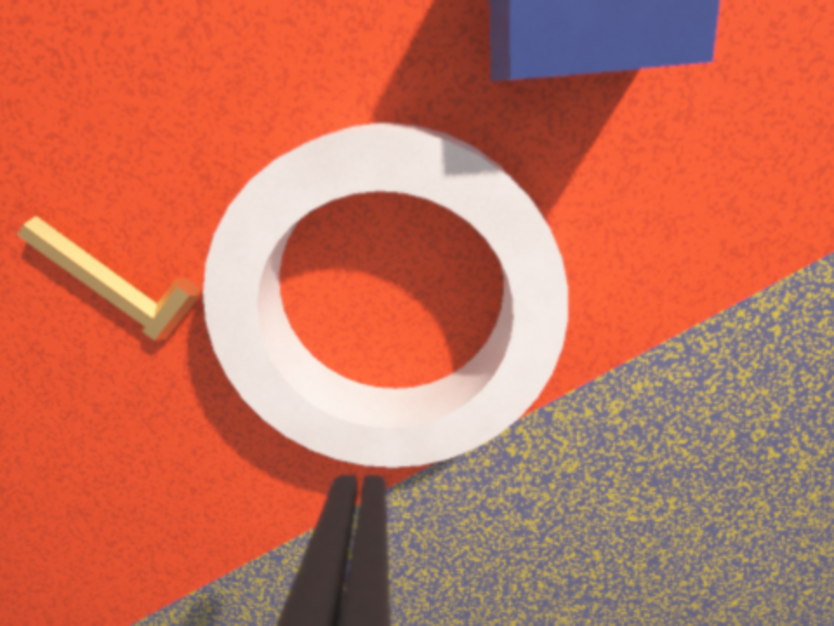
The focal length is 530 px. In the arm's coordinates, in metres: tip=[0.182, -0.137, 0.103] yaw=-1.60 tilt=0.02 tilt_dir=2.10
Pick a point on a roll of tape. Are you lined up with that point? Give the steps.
Roll of tape: pixel (344, 402)
Spot straight below the gripper: (396, 291)
Error right in the image ≈ -0.017 m
Error up in the image ≈ -0.035 m
Image right, in the arm's axes = (cos(yaw), sin(yaw)) = (cos(-1.60), sin(-1.60)) = (-0.029, -1.000)
Image up, in the arm's axes = (-sin(yaw), cos(yaw)) = (1.000, -0.029)
Move = error right × image right + error up × image up = -0.017 × (-0.029, -1.000) + (-0.035) × (1.000, -0.029) = (-0.035, 0.018) m
Goal = tip + move = (0.182, -0.137) + (-0.035, 0.018) = (0.147, -0.119) m
Length of the move = √((-0.035)² + 0.018²) = 0.039 m
Lined up (within 0.02 m)? 0.039 ≥ 0.02, so no
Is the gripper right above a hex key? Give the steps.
Hex key: pixel (113, 284)
Spot straight below the gripper: (396, 291)
Error right in the image ≈ -0.092 m
Error up in the image ≈ 0.003 m
Image right, in the arm's axes = (cos(yaw), sin(yaw)) = (cos(-1.60), sin(-1.60)) = (-0.029, -1.000)
Image up, in the arm's axes = (-sin(yaw), cos(yaw)) = (1.000, -0.029)
Move = error right × image right + error up × image up = -0.092 × (-0.029, -1.000) + 0.003 × (1.000, -0.029) = (0.006, 0.092) m
Goal = tip + move = (0.182, -0.137) + (0.006, 0.092) = (0.188, -0.045) m
Length of the move = √(0.006² + 0.092²) = 0.092 m
Lined up (within 0.02 m)? 0.092 ≥ 0.02, so no
